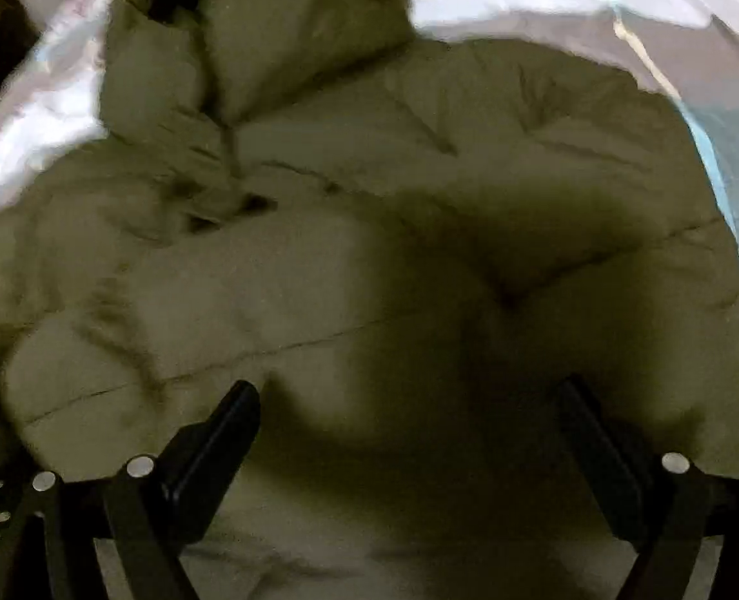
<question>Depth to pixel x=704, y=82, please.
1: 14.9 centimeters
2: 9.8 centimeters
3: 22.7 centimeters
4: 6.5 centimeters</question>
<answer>3</answer>
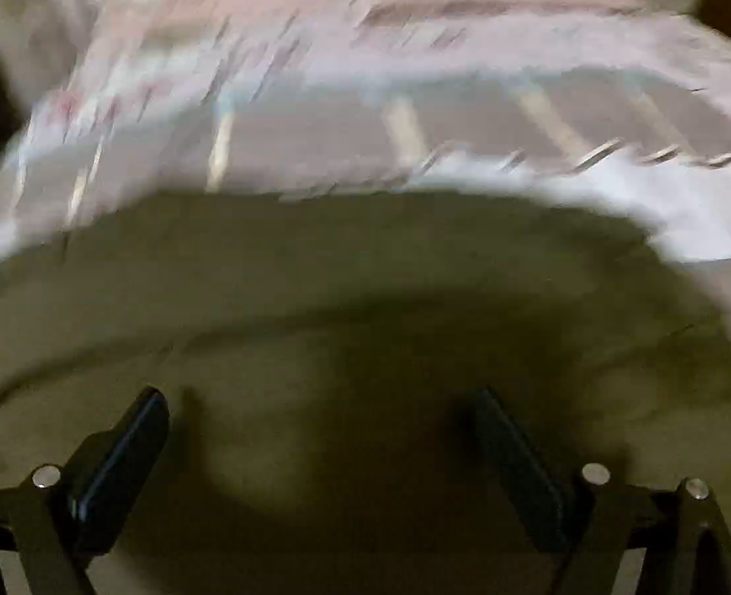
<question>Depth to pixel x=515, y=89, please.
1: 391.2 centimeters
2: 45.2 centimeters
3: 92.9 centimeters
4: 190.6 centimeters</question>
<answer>2</answer>
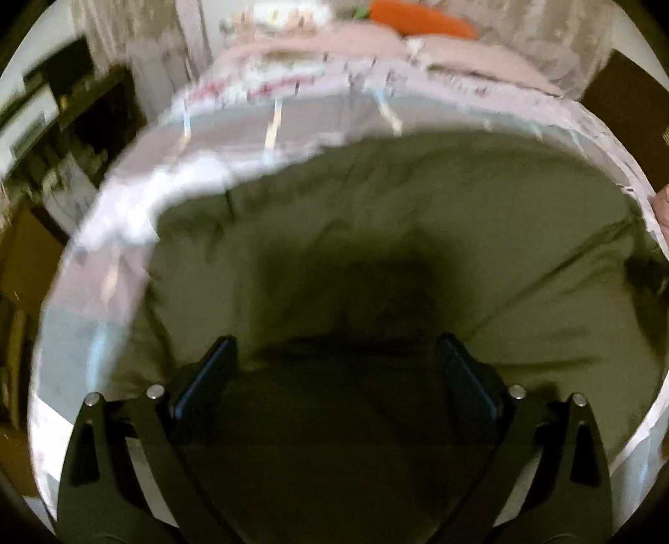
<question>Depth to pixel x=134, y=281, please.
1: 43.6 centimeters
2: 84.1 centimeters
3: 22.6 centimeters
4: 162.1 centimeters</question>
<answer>3</answer>
